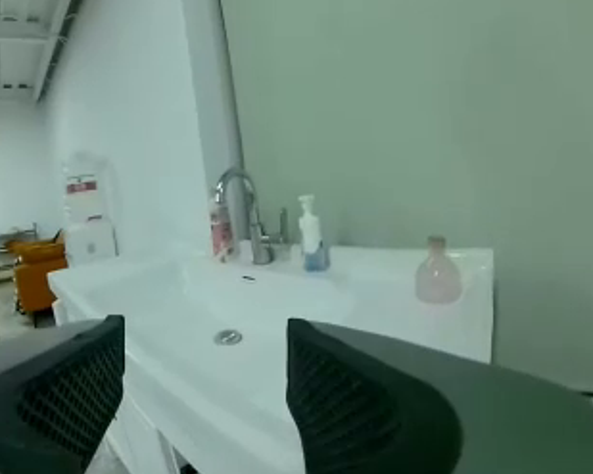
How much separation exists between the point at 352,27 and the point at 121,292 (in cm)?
98.2

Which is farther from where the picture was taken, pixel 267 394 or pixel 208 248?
pixel 208 248

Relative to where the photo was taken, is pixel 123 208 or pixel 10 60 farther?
pixel 10 60

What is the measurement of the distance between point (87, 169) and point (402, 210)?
178.5cm

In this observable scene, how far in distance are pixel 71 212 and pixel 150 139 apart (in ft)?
3.014

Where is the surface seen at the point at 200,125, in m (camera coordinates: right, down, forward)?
(-0.315, -0.380, 0.902)

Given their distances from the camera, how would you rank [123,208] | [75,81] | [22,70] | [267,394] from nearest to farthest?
1. [267,394]
2. [123,208]
3. [75,81]
4. [22,70]

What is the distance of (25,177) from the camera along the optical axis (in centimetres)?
308.3

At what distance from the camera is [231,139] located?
1.007m

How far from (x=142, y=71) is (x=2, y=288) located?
12.057 feet

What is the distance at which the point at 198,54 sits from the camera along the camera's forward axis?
87.5 cm

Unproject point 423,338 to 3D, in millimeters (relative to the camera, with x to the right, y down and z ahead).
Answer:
(180, 143, 421)

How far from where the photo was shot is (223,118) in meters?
0.979

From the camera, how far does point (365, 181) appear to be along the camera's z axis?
0.796 meters

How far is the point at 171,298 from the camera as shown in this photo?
33.48 inches

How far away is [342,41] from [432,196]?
475 mm

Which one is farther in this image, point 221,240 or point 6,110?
point 6,110

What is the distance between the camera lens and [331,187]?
858mm

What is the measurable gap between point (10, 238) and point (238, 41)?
459.2cm

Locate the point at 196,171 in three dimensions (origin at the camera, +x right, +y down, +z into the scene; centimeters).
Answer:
(-34.0, -22.4, 94.9)

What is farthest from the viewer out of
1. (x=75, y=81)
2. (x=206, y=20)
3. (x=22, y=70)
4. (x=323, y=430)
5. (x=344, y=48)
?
(x=22, y=70)

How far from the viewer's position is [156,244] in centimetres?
126.2

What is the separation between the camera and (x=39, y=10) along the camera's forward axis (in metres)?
1.530
